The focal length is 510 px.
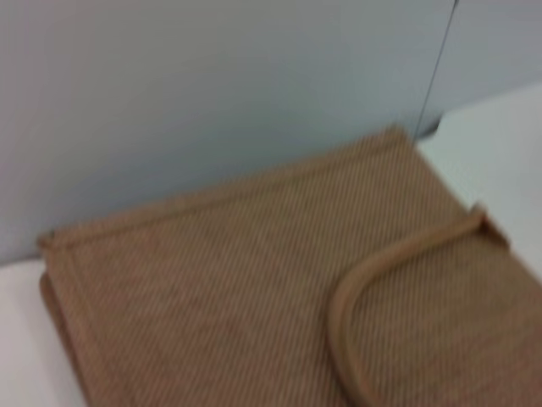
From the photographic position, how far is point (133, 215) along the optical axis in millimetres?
299

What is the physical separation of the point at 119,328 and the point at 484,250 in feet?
0.715

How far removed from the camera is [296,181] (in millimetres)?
337

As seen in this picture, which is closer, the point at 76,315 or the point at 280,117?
the point at 76,315

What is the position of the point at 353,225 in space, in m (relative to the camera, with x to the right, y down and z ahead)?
(0.055, 0.012, 0.319)

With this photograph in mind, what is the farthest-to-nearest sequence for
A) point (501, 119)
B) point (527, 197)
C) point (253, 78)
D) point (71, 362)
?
point (501, 119) → point (527, 197) → point (253, 78) → point (71, 362)

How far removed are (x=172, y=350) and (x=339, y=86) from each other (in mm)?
244

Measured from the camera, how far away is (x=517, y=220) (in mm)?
397

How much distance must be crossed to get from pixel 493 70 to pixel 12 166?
44.2 cm

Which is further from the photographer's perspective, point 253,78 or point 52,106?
point 253,78

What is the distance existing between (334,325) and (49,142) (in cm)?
18.5

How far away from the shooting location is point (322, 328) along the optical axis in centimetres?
26.9

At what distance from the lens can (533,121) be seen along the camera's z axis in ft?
1.661

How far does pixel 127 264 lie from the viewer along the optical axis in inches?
11.11

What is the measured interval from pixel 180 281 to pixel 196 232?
33 millimetres

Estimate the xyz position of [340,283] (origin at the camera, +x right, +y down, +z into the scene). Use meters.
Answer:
(0.040, 0.042, 0.278)

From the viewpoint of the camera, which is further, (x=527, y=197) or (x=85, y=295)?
(x=527, y=197)

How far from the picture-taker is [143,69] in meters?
0.299

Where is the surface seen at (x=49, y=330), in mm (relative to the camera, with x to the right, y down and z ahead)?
(-114, 66, 276)

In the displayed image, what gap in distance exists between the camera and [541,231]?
0.395m

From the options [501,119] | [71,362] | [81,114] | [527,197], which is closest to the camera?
[71,362]

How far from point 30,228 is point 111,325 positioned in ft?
0.313

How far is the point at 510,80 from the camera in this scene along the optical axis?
1.777ft
